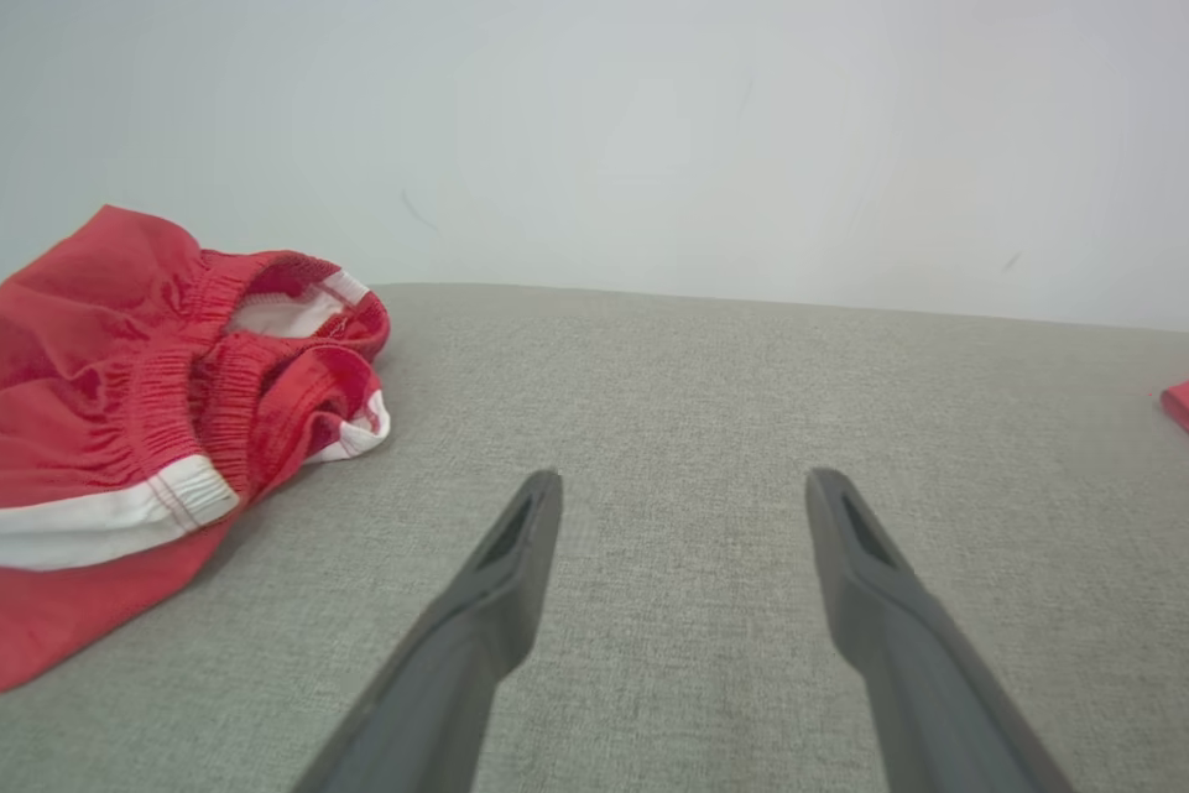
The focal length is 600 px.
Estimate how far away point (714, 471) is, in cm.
25.3
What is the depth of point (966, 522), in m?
0.233
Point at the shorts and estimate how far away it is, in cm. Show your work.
Pixel: (119, 407)
Endpoints: (21, 270), (219, 542)
Apparent size = √((219 − 21)² + (542 − 270)²) = 336 px
Physical size ≈ 12.0 cm
Depth = focal length × physical size / apparent size = 600 × 12.0 / 336 = 21.4 cm
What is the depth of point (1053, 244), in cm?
54.2
